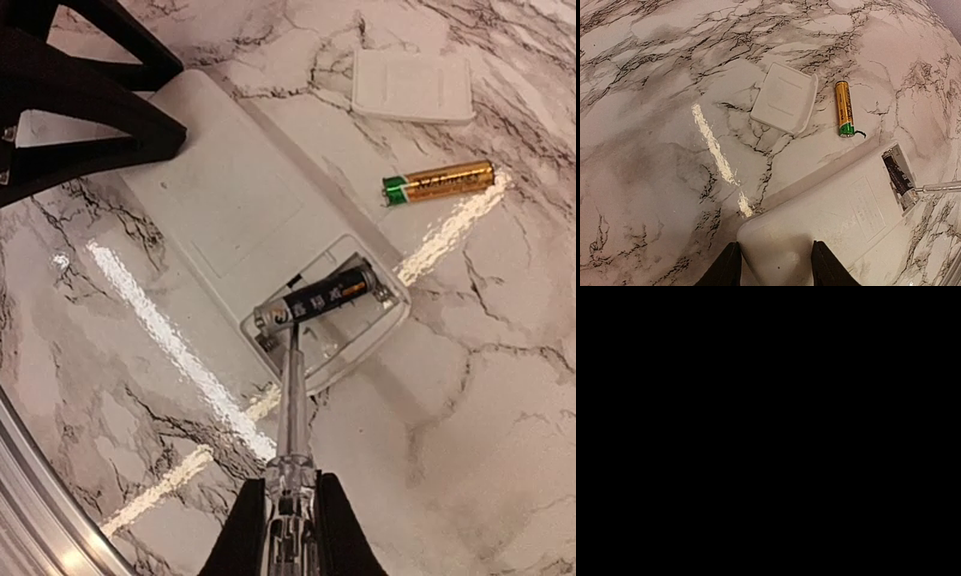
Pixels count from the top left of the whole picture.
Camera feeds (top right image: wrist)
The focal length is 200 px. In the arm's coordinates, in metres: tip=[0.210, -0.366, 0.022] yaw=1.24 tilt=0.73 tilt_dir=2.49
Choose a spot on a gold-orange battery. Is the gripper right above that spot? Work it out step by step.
Gold-orange battery: pixel (843, 108)
Spot straight below the gripper: (776, 252)
Gap right in the picture: about 0.052 m
Gap up in the picture: about 0.088 m
Picture right, in the arm's axes = (cos(yaw), sin(yaw)) = (cos(1.24), sin(1.24)) = (0.325, 0.946)
Picture up, in the arm's axes = (-sin(yaw), cos(yaw)) = (-0.946, 0.325)
Move = gap right * picture right + gap up * picture up = 0.052 * (0.325, 0.946) + 0.088 * (-0.946, 0.325) = (-0.066, 0.078) m
New position = tip + move = (0.210, -0.366) + (-0.066, 0.078) = (0.144, -0.288) m
Length of the move = sqrt((-0.066)^2 + 0.078^2) = 0.102 m
Lined up (within 0.02 m)? 0.102 >= 0.02, so no
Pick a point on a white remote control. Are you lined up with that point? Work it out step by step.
White remote control: pixel (836, 221)
Spot straight below the gripper: (776, 252)
Gap right in the picture: about 0.033 m
Gap up in the picture: about 0.014 m
Picture right, in the arm's axes = (cos(yaw), sin(yaw)) = (cos(1.24), sin(1.24)) = (0.325, 0.946)
Picture up, in the arm's axes = (-sin(yaw), cos(yaw)) = (-0.946, 0.325)
Move = gap right * picture right + gap up * picture up = 0.033 * (0.325, 0.946) + 0.014 * (-0.946, 0.325) = (-0.003, 0.036) m
New position = tip + move = (0.210, -0.366) + (-0.003, 0.036) = (0.207, -0.330) m
Length of the move = sqrt((-0.003)^2 + 0.036^2) = 0.036 m
Lined up (within 0.02 m)? 0.036 >= 0.02, so no
